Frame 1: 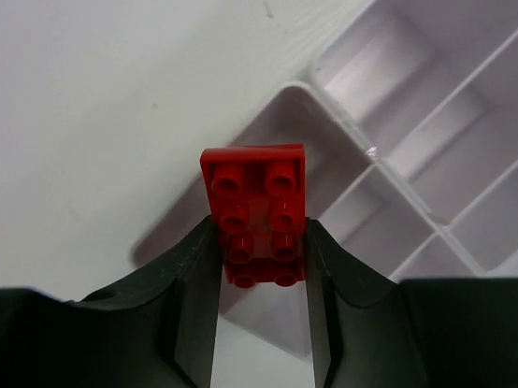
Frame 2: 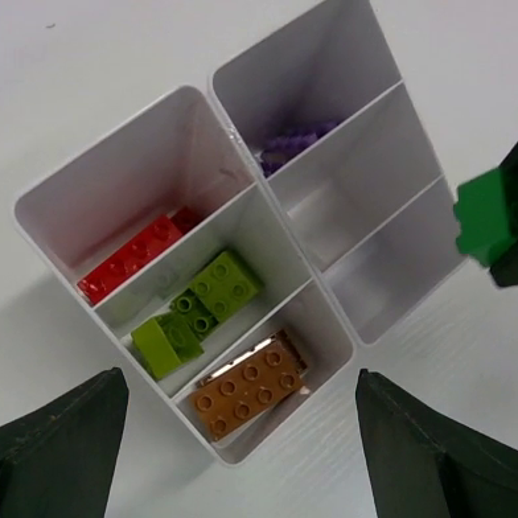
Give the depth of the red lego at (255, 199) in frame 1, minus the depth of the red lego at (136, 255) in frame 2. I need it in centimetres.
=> -16
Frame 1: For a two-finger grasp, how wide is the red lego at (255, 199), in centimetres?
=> 3
